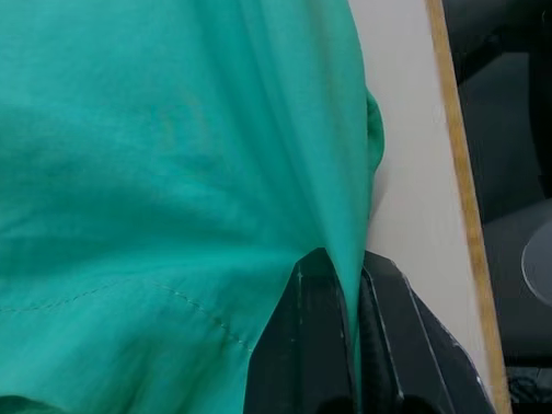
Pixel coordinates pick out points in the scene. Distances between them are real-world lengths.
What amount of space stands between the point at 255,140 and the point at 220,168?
0.43 inches

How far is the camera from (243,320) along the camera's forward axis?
0.299 feet

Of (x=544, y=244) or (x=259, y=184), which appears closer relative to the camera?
(x=259, y=184)

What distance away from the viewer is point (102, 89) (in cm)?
10.6

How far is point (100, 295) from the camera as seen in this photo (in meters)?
0.092

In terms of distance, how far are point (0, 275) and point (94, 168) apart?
0.031m

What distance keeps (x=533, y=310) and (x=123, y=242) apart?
0.289 meters

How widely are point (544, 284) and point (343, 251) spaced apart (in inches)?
10.34

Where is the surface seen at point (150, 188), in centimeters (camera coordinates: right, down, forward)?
(-2.8, -0.4, 9.8)

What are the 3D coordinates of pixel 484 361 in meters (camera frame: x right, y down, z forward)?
(0.058, 0.043, 0.116)

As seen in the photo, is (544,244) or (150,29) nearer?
(150,29)

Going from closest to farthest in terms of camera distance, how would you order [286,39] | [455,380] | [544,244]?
[455,380] < [286,39] < [544,244]

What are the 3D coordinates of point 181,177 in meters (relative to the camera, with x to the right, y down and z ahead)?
(-0.022, -0.007, 0.102)

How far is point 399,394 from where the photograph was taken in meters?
0.056

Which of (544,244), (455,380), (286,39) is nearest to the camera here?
(455,380)

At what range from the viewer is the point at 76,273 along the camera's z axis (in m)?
0.097

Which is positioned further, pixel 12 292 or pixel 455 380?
pixel 12 292

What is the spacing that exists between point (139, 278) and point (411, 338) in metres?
0.058

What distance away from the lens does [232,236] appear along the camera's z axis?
100mm

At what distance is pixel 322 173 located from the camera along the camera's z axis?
3.18 inches

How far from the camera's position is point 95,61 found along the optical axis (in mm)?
108

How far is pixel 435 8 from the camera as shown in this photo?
0.543 feet

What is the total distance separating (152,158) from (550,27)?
1.068 feet
